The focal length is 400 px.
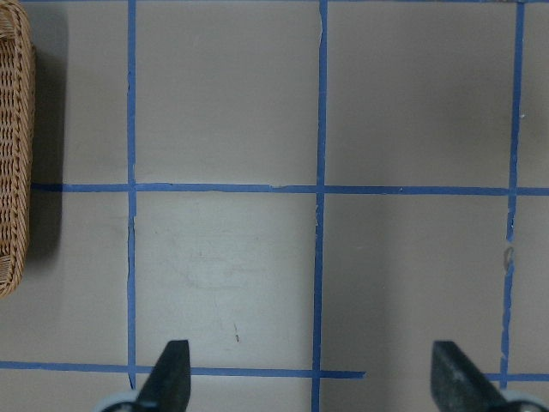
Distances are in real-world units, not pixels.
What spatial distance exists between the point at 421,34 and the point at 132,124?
1.239 feet

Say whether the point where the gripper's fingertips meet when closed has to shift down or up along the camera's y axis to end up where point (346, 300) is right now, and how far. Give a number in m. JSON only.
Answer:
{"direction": "down", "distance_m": 0.062}

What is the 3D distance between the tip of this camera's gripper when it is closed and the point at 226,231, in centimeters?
35.6

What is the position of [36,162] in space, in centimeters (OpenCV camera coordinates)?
(-30.7, -5.8, 50.8)

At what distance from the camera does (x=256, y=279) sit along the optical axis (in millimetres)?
509

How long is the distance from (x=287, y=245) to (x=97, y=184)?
255mm

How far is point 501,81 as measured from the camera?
0.492 meters

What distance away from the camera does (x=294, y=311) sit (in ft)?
1.673

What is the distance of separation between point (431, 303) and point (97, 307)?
43.0 centimetres

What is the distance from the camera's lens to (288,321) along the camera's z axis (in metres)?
0.511

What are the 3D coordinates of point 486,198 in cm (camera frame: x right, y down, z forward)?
(26.4, -1.1, 49.9)

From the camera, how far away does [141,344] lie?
0.516 m

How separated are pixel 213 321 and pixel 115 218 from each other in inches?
7.17

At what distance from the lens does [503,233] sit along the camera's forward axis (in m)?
0.501

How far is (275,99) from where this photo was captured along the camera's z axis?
0.499 metres

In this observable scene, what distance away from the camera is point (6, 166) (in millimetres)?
472

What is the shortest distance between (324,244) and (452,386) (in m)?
0.378

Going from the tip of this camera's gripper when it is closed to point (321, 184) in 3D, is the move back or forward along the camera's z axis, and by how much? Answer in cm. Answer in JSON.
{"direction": "forward", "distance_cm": 34.2}

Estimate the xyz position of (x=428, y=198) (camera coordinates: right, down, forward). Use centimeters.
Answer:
(19.1, -1.1, 50.0)

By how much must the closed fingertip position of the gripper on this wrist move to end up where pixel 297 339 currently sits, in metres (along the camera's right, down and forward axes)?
(0.014, 0.112, 0.351)

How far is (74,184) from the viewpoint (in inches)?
20.01

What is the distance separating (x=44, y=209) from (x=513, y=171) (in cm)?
59.7
